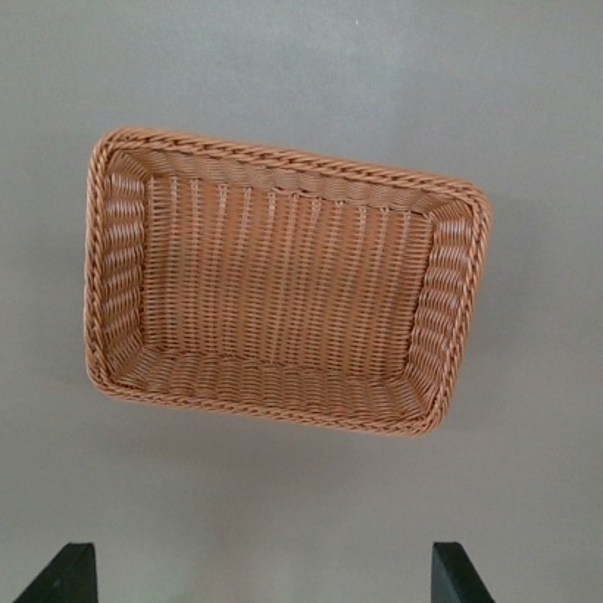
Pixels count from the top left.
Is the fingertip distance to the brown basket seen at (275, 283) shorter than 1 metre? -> Yes.
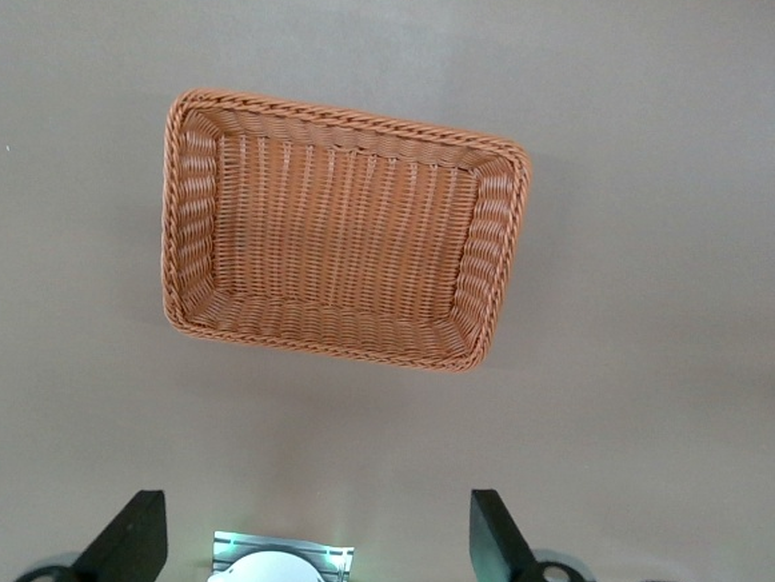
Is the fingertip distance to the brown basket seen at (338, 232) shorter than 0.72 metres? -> Yes.
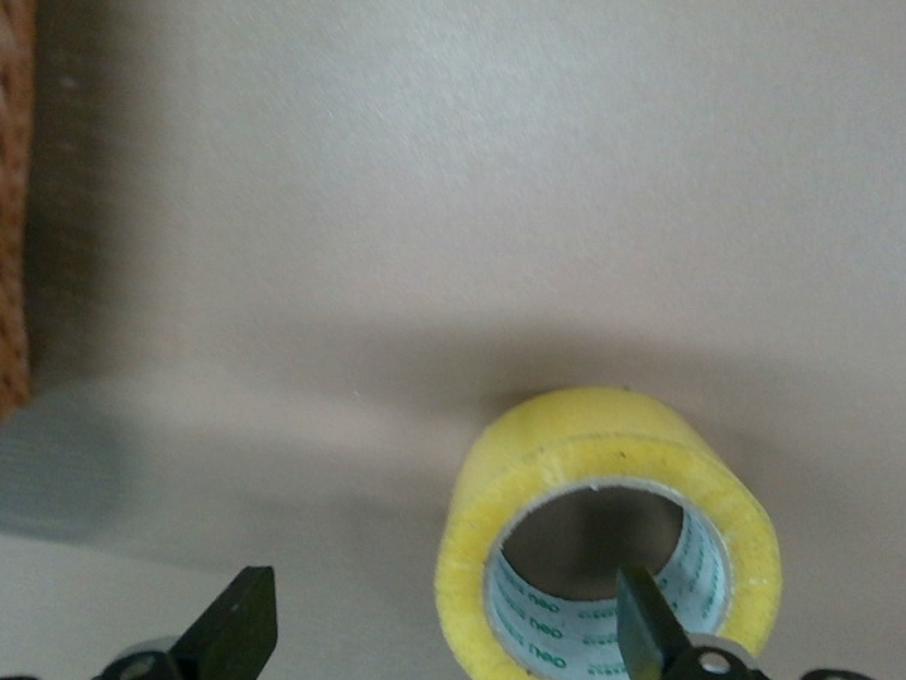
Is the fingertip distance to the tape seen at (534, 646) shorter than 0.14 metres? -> Yes.
